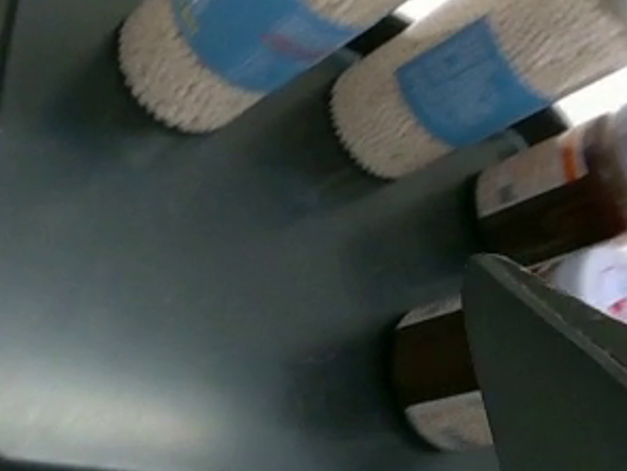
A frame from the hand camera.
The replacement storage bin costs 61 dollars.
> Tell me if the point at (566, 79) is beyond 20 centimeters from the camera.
Yes
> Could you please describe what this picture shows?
Several containers, including two beige textured ones with blue bands and some dark brown ones with pale labels, sit on a dark grey surface, with a dark grey piece jutting in at the lower right.
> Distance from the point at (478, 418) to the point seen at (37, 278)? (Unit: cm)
Approx. 17.4 centimeters
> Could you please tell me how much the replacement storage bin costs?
61 dollars.
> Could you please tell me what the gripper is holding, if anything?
Nothing that can be seen.
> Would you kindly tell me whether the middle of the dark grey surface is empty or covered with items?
The middle of the surface is empty.
